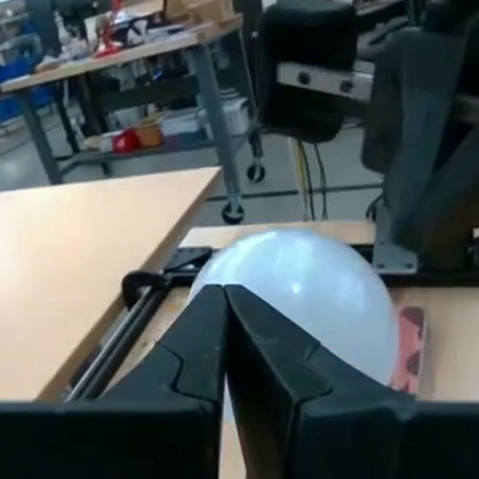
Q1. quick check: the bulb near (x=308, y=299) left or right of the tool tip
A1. Right, judging by the image.

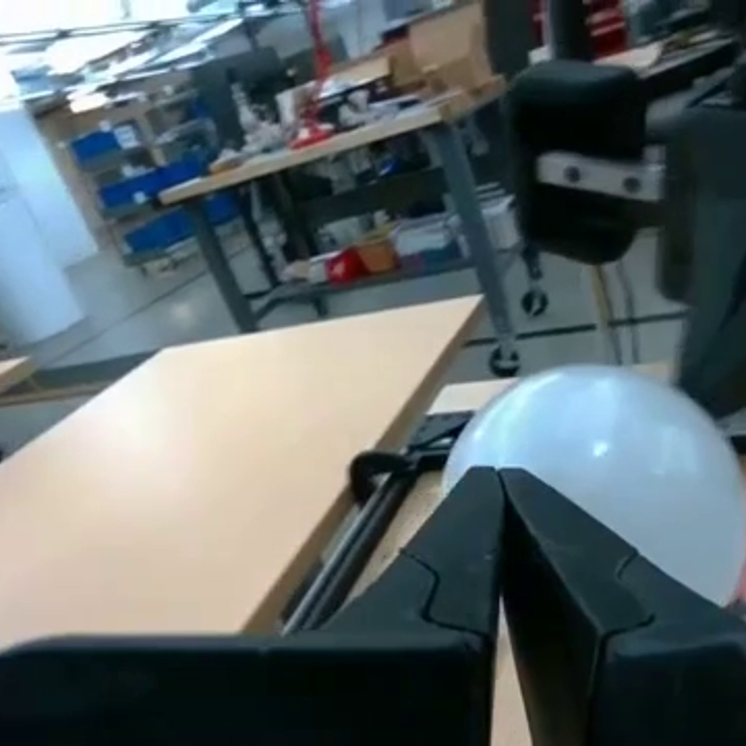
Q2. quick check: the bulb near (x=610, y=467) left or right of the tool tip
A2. Right, judging by the image.

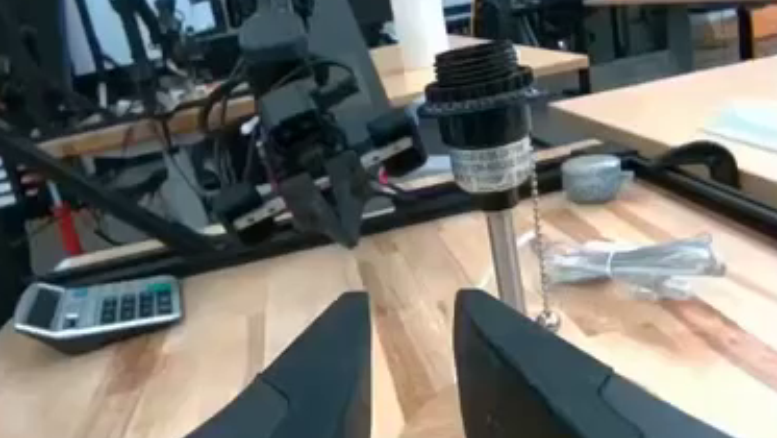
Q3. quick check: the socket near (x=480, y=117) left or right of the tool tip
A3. Right, judging by the image.

